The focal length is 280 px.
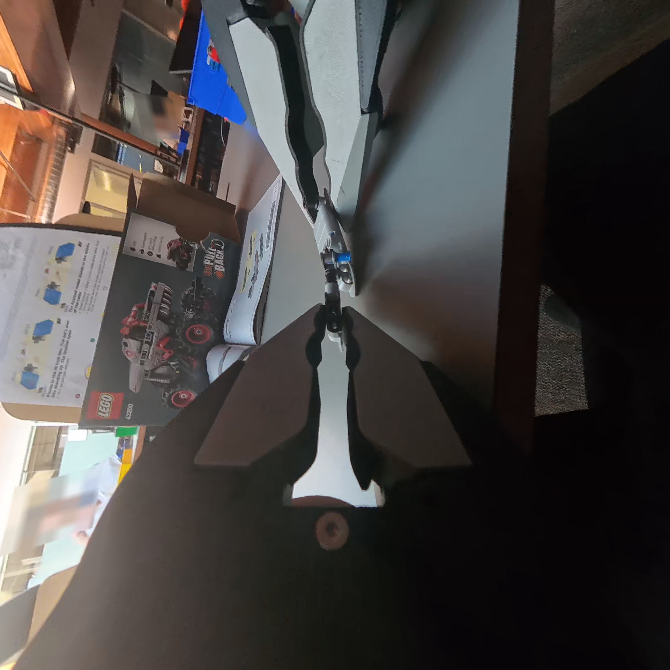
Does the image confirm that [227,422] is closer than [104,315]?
Yes

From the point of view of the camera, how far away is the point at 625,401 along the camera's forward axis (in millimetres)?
184

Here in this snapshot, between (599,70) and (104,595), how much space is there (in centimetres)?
124.6

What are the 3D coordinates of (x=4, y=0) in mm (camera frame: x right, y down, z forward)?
(-4015, -4066, 3417)

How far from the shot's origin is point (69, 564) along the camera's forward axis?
3165mm

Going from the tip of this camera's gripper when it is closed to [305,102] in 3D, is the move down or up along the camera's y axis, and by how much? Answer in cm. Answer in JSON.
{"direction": "up", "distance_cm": 11.6}

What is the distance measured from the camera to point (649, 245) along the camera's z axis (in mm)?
161

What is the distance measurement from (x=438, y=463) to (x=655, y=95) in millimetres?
259

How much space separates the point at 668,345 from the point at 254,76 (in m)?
0.26

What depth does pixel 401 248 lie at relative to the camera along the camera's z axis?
0.14 meters

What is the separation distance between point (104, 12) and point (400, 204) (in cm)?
774.4

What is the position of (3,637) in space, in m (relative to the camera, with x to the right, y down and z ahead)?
(-1.492, 1.360, 1.265)

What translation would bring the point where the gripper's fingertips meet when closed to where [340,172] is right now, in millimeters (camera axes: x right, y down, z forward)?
(3, -71, -3)

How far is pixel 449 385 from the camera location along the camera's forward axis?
0.282ft

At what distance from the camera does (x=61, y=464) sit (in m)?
3.77

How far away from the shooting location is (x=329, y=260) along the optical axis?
15.3 centimetres

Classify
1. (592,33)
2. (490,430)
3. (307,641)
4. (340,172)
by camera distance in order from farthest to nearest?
(592,33)
(340,172)
(490,430)
(307,641)

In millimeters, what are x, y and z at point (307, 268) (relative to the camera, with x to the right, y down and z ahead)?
(-22, -54, 226)

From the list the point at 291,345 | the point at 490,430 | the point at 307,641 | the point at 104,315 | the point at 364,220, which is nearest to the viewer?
the point at 307,641

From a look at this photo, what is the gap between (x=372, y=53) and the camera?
0.11 meters

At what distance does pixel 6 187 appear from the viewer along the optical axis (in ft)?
14.46

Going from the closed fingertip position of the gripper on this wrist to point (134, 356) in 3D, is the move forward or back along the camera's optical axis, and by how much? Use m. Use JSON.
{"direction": "forward", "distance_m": 0.184}

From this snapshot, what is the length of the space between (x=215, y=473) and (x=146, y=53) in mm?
7447

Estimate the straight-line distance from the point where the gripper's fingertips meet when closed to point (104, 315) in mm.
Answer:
317

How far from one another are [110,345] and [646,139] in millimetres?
488

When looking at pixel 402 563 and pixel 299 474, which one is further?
pixel 299 474

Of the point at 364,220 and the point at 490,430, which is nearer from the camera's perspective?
the point at 490,430
